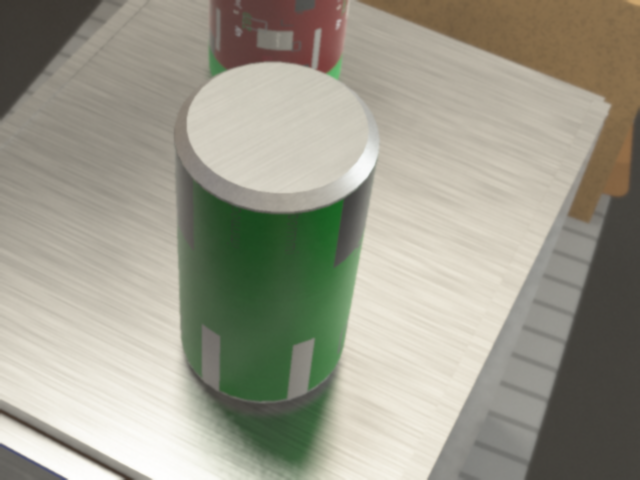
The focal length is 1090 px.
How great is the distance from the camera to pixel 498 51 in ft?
2.695

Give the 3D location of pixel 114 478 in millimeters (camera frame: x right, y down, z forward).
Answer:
(-77, 90, 411)

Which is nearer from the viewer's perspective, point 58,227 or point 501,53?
point 58,227

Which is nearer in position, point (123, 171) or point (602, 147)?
point (123, 171)

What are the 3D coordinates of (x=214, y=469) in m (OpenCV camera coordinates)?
(-0.039, 0.085, 0.405)

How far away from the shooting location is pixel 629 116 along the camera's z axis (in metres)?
0.816

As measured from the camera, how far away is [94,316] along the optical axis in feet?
1.453

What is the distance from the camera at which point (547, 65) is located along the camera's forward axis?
813mm

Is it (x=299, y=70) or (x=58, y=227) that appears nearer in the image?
(x=299, y=70)

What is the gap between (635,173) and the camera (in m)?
2.269

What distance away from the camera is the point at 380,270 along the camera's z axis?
1.540 ft

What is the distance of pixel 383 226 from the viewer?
0.485m

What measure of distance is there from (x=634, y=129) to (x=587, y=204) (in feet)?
5.047

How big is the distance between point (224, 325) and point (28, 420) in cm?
9.4

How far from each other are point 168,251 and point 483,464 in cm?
37.9

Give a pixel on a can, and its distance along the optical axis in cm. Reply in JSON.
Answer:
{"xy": [270, 226], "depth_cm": 33.6}

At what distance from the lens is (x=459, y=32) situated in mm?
823

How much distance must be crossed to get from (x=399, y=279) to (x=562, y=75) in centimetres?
40.1
